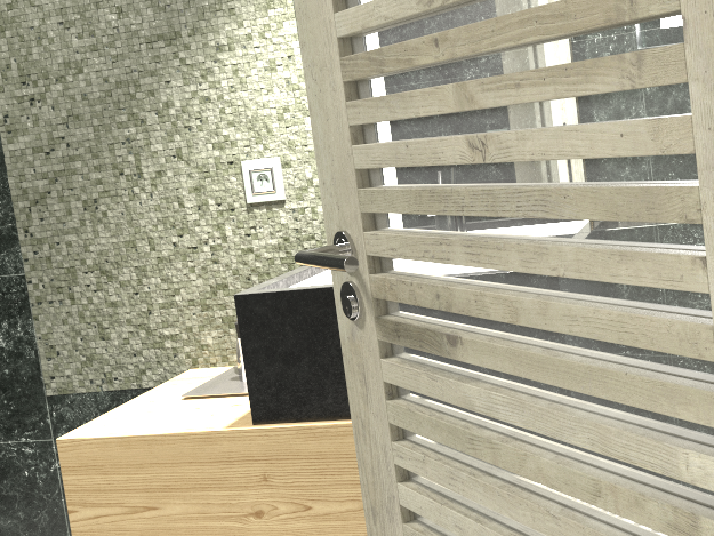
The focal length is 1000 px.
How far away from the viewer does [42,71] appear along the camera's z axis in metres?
3.30

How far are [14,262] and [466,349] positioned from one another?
2.47 meters

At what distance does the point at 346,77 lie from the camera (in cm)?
149

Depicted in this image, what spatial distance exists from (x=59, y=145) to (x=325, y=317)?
4.38 feet

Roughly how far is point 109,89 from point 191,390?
0.98 m

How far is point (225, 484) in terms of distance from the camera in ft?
8.41

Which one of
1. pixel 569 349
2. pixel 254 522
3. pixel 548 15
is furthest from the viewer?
pixel 254 522

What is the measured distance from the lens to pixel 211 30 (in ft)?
10.1

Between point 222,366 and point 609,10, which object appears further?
point 222,366

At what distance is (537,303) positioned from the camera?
115 cm

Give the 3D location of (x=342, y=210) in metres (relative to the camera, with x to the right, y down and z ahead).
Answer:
(-0.02, -0.09, 1.59)

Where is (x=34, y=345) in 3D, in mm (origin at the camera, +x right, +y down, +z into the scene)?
(-1019, 243, 3489)

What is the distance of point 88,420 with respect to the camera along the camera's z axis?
11.4 ft

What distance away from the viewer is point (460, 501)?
1.45m

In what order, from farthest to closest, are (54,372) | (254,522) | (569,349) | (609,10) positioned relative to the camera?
(54,372) → (254,522) → (569,349) → (609,10)

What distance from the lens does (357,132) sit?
1.52 m

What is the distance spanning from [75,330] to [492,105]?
2.52 metres

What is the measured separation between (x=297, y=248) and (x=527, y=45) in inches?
80.1

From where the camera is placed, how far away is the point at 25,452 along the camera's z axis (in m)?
3.57

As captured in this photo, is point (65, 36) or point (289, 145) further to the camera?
point (65, 36)

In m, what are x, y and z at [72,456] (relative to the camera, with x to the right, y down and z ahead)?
(-0.70, 0.47, 2.70)

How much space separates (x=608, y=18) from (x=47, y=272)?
2.77 metres

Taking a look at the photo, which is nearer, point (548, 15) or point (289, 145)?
point (548, 15)
